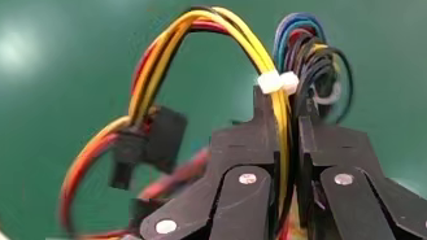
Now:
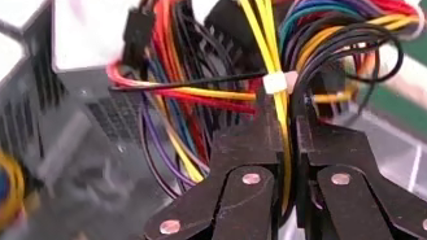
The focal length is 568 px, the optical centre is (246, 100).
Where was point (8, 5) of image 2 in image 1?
out of view
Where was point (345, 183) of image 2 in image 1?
on the gripper
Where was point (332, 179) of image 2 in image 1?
on the gripper
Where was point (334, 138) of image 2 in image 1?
on the gripper
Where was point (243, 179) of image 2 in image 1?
on the gripper
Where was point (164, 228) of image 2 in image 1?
on the gripper
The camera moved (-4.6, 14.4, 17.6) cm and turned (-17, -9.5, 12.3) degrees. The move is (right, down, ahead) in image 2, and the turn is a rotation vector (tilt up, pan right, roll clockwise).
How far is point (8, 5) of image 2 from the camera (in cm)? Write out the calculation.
In image 1: out of view, so can't triangulate
Depth ≈ 23.9 cm
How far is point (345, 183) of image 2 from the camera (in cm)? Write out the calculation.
In image 1: it moves with the camera, so can't triangulate
Depth ≈ 11.4 cm
